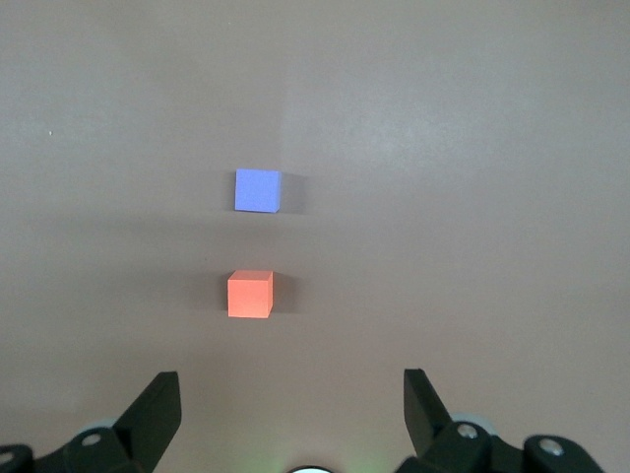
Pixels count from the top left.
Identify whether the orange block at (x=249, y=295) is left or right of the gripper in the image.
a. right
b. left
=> b.
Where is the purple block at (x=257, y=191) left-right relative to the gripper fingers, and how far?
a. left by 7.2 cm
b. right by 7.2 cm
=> a.
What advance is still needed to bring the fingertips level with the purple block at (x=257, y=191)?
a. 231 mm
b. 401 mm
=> b.
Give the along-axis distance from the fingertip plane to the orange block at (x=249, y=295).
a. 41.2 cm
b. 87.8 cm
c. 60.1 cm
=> a.
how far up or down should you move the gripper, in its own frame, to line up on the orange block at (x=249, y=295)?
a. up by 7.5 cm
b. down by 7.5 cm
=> b.
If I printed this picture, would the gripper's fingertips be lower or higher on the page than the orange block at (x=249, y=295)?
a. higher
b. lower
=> b.
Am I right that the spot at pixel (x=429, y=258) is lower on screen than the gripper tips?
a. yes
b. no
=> b.
